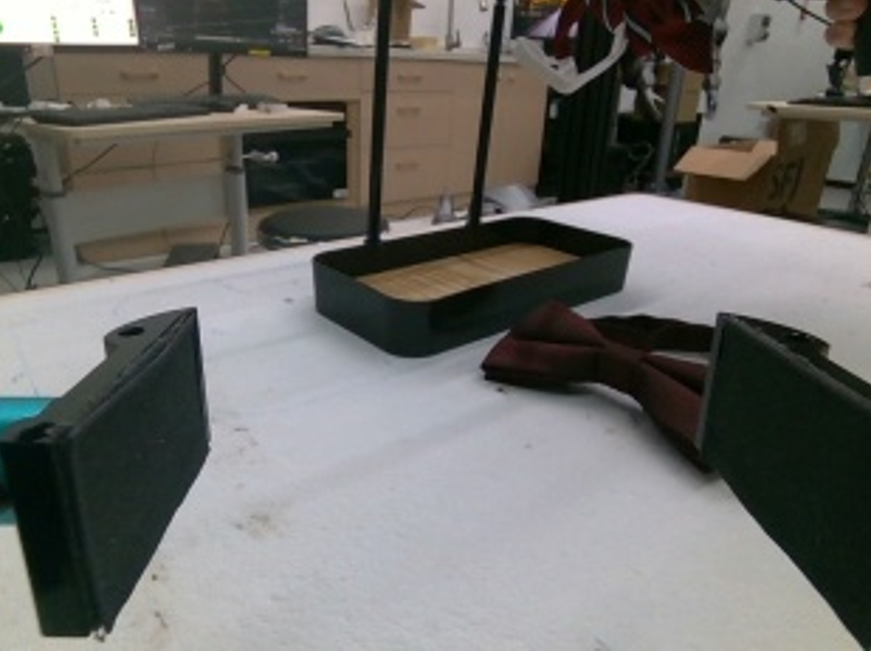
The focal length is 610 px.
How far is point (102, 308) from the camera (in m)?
0.356
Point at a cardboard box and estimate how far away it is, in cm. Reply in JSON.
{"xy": [759, 176], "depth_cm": 206.0}
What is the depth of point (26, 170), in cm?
236.1
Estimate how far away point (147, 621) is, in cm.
15.9
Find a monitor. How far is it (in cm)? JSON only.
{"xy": [207, 12], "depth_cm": 175.1}
